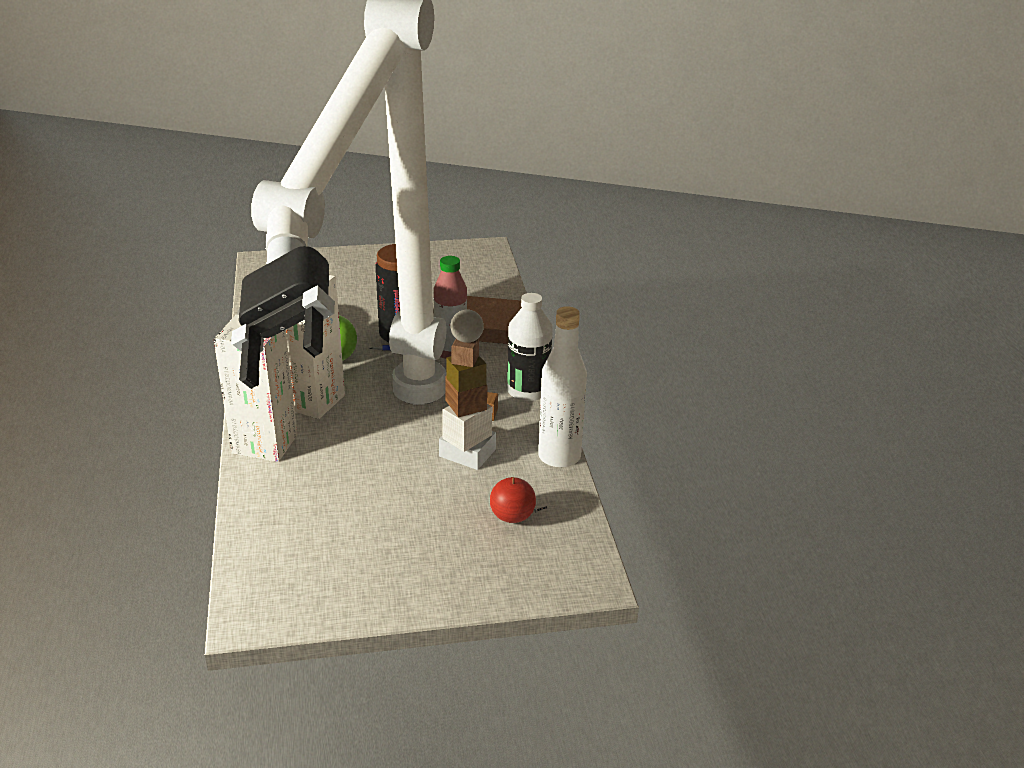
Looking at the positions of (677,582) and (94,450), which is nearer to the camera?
(677,582)

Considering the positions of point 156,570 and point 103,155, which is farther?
point 103,155

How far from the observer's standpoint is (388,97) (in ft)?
4.46

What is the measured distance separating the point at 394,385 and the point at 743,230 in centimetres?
225.5

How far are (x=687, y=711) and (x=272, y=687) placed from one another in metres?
0.76

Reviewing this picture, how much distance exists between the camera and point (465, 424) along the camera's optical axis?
4.797 feet

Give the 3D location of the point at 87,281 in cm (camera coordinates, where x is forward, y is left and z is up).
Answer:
(324.4, 125.8, 30.4)

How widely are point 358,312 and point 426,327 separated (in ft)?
1.01

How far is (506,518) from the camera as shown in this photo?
1.39 m

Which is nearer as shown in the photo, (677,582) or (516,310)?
(516,310)

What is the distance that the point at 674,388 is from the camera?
2851 mm

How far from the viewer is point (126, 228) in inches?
139.04

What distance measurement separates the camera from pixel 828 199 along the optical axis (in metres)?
3.74

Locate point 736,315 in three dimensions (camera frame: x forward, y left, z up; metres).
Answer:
(3.163, -0.649, 0.198)

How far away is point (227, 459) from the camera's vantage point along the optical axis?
1512mm

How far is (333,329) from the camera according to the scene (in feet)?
5.12

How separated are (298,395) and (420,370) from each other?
18.0 centimetres
